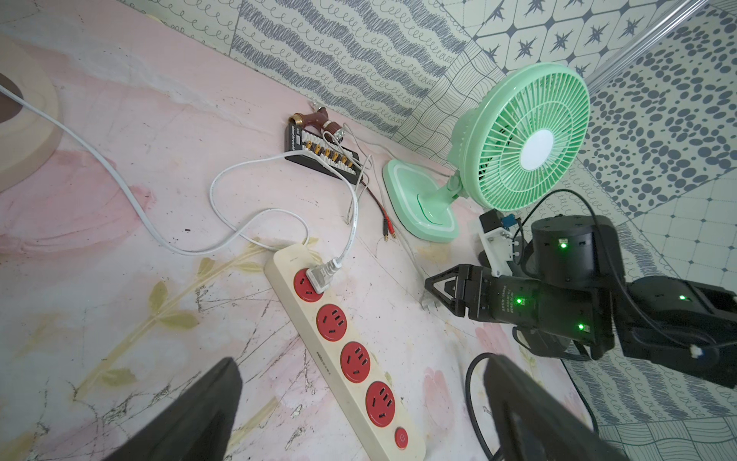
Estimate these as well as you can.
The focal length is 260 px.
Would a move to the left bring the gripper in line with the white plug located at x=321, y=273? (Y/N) Y.
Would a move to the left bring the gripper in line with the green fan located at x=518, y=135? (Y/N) N.
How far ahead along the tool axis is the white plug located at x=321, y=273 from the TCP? ~16 centimeters.
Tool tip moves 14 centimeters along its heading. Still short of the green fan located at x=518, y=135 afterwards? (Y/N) Y.
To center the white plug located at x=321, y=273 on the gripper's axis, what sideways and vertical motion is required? 5 centimeters to the left, 8 centimeters down.
